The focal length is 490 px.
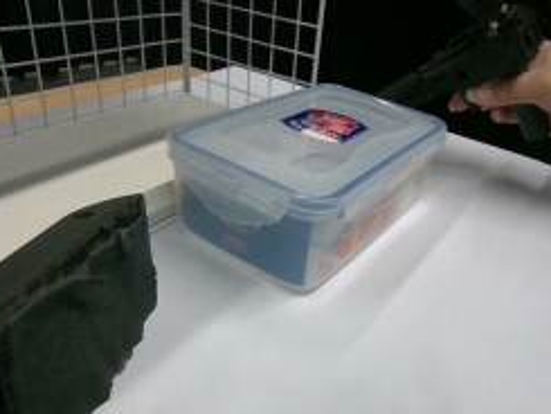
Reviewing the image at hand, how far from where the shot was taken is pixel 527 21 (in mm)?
341

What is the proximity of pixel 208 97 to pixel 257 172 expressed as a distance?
0.30 meters

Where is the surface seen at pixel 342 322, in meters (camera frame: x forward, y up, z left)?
(0.272, -0.065, -0.038)

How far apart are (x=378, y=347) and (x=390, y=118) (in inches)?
7.21

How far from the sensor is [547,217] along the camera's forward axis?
394 mm

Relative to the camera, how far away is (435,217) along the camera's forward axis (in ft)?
1.25

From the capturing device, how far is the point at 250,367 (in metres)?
0.24

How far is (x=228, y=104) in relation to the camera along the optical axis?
0.53 m

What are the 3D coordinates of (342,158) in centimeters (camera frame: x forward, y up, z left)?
(30.1, 3.0, -4.3)

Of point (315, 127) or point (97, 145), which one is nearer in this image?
point (315, 127)

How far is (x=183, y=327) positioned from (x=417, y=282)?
0.478 feet

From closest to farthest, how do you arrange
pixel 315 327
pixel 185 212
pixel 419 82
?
pixel 315 327, pixel 185 212, pixel 419 82

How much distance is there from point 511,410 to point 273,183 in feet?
0.55

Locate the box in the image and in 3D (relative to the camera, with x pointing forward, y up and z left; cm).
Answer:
(309, 183), at (27.1, 1.3, -1.9)

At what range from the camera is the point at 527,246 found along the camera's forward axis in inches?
13.80

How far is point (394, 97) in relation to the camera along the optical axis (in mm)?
408

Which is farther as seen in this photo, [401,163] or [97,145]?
[97,145]

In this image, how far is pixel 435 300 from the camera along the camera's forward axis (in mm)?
293
